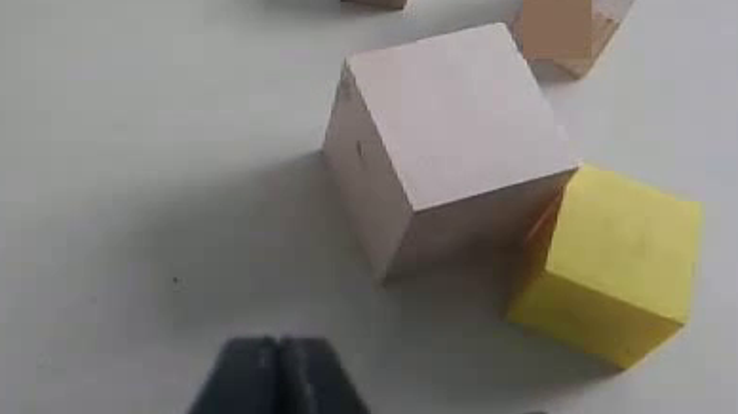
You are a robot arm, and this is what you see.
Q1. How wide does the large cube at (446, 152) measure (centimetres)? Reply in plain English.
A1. About 10.6 centimetres, judging by the image.

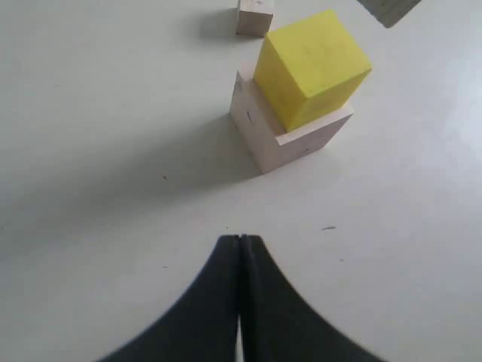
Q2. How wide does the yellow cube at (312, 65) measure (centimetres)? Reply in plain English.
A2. About 7.9 centimetres, judging by the image.

